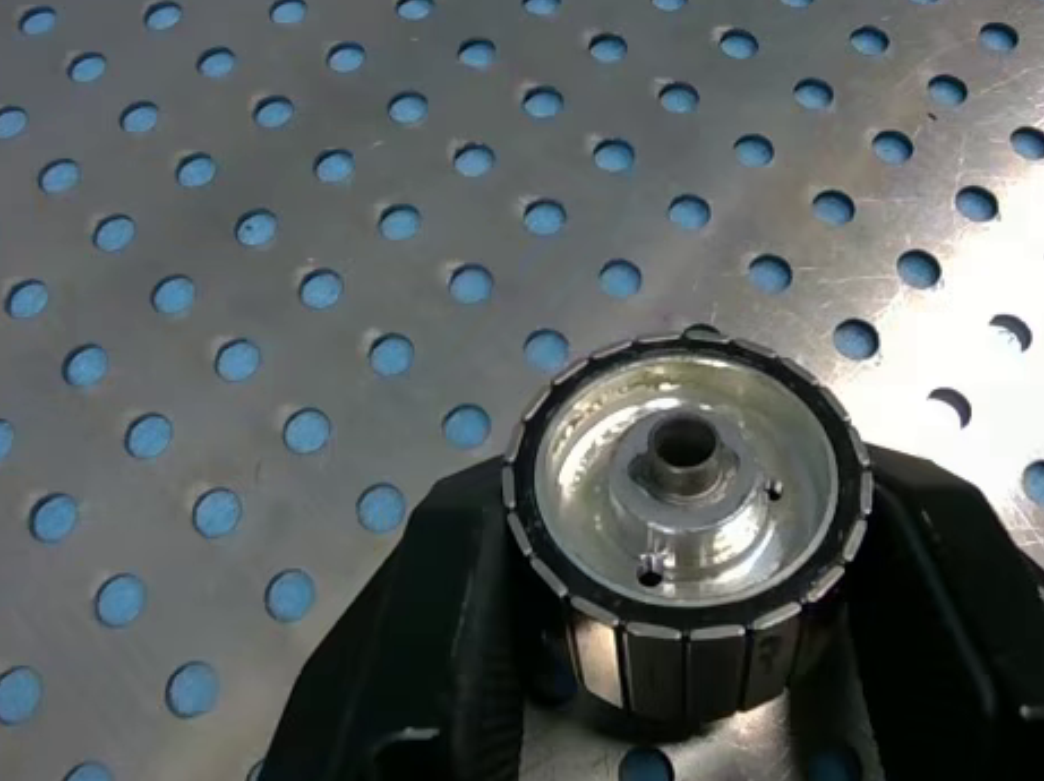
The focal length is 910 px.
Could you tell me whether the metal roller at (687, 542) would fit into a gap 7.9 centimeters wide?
Yes

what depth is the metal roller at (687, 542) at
That's 8.8 centimeters.

